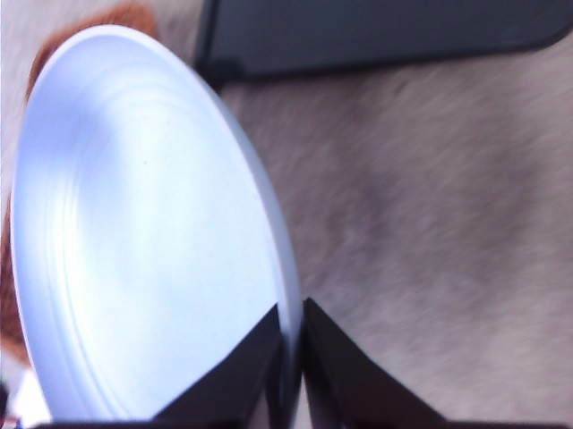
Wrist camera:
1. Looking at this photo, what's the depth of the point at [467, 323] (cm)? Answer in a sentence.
Looking through the camera, the point at [467, 323] is about 18.8cm away.
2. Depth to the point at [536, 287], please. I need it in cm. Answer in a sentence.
In this image, the depth of the point at [536, 287] is roughly 17.4cm.
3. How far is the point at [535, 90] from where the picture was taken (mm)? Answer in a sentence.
The camera is separated from the point at [535, 90] by 185mm.
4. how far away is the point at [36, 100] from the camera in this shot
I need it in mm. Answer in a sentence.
Looking through the camera, the point at [36, 100] is about 179mm away.
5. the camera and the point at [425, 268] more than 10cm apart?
Yes
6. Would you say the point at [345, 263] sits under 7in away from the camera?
No
